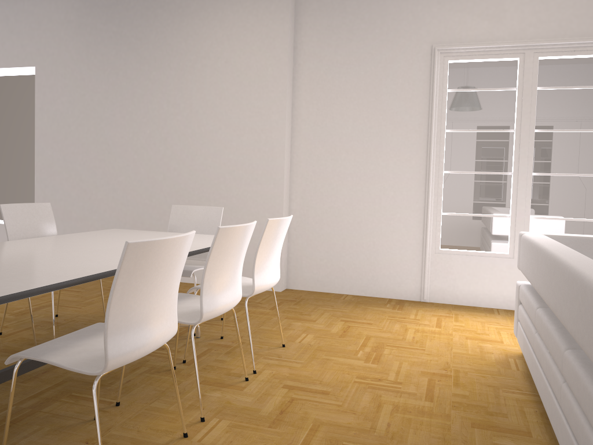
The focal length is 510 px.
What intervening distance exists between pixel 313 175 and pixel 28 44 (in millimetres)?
3880

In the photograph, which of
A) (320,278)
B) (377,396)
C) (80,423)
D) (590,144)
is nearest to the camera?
(80,423)

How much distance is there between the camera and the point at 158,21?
18.6 feet

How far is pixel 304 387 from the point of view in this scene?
287 cm

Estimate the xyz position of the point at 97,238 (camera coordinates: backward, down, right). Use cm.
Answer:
(-352, 18, -136)

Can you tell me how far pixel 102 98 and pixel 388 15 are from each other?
332 centimetres

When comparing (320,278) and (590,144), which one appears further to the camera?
(320,278)

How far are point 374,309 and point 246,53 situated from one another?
293cm

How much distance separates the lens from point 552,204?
4.79 metres

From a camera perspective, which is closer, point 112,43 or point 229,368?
point 229,368

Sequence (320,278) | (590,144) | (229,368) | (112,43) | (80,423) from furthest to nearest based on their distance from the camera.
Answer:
(112,43), (320,278), (590,144), (229,368), (80,423)

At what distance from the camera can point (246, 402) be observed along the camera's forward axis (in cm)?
266

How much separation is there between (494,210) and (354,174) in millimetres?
1407

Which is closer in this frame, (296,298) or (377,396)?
(377,396)

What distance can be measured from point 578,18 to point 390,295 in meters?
3.09

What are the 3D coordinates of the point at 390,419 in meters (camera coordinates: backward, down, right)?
(-2.51, 1.02, 0.46)

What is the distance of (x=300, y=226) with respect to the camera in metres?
5.49

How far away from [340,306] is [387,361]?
4.95ft

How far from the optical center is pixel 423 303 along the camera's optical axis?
16.6 ft

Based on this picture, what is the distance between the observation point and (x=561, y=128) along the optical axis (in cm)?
475

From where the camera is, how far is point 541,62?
4.77 m

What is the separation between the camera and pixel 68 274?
2.18 meters

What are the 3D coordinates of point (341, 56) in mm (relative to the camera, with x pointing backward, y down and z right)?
(-5276, -1594, 467)
